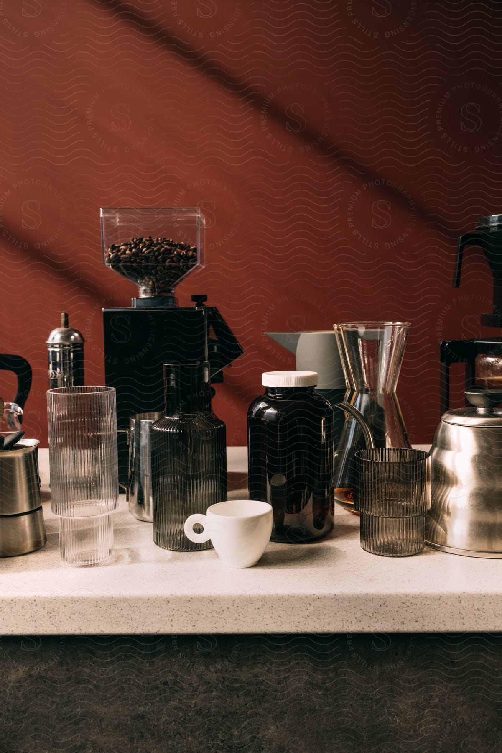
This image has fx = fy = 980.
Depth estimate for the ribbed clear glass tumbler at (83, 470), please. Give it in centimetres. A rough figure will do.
87 cm
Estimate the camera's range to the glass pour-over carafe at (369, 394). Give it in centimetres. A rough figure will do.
98 cm
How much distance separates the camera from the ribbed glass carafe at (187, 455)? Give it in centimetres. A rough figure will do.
89 cm
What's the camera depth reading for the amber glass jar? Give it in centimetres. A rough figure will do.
89 cm
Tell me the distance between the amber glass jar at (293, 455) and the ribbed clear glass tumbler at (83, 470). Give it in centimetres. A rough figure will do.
19 cm
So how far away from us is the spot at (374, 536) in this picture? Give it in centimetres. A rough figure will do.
89 cm
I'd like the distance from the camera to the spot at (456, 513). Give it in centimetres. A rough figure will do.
87 cm
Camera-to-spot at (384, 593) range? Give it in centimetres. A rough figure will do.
81 cm
